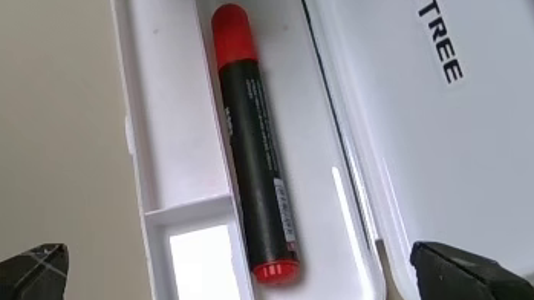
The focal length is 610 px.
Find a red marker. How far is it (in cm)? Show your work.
Pixel: (265, 204)
Opposite edges: (232, 148), (272, 141)
Apparent size = √((272 - 232)² + (148 - 141)²) = 41 px
Physical size ≈ 1.6 cm
Depth = focal length × physical size / apparent size = 610 × 1.6 / 41 = 23.8 cm
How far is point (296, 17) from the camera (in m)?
0.26
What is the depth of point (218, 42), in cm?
25.9
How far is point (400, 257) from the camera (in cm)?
21.6
